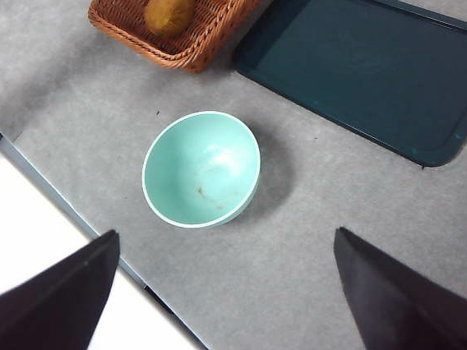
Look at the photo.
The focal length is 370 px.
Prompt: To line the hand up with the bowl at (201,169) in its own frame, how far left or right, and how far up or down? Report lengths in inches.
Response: left by 1.1 in / down by 3.7 in

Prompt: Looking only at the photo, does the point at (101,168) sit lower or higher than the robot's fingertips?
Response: higher

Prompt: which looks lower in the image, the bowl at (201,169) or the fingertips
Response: the fingertips

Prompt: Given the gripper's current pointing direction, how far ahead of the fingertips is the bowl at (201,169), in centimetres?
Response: 27.1 cm

